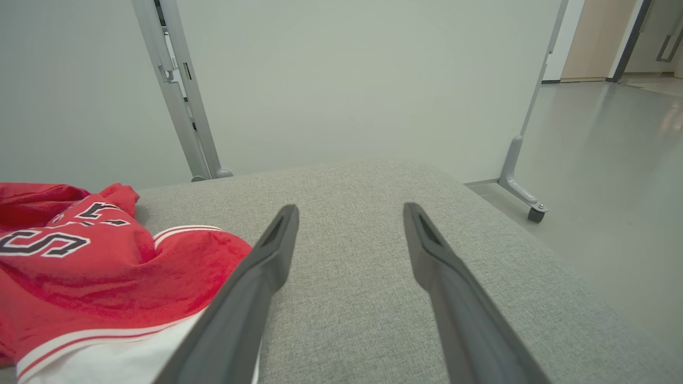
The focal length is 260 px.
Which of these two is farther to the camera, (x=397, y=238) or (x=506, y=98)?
(x=506, y=98)

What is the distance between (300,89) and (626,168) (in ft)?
6.026

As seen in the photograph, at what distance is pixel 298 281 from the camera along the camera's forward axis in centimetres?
22.3

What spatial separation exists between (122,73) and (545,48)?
3.527 ft

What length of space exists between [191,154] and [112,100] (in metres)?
0.189

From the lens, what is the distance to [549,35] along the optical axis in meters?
0.716

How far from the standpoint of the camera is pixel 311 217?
0.299 metres

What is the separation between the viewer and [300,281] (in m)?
0.223

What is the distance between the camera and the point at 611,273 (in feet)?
2.404

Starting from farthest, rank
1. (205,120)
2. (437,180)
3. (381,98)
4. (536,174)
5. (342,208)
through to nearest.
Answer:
1. (536,174)
2. (381,98)
3. (205,120)
4. (437,180)
5. (342,208)

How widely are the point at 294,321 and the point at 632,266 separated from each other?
3.702 ft

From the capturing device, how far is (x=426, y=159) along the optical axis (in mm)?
839

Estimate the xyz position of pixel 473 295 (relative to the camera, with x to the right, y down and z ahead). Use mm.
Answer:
(35, 27, 68)

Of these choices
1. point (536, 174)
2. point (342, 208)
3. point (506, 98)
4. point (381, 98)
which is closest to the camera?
point (342, 208)

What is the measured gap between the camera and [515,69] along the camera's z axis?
29.45 inches

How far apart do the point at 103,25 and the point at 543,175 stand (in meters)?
1.770

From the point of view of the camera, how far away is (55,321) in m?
0.154

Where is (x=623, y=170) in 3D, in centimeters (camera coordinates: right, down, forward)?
(154.3, -11.4, 137.2)

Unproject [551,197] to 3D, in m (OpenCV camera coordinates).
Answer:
(0.943, 0.027, 1.158)

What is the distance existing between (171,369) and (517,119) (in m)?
1.030

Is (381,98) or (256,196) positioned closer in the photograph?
(256,196)

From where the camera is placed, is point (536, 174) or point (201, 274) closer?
point (201, 274)

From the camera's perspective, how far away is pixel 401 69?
26.69 inches
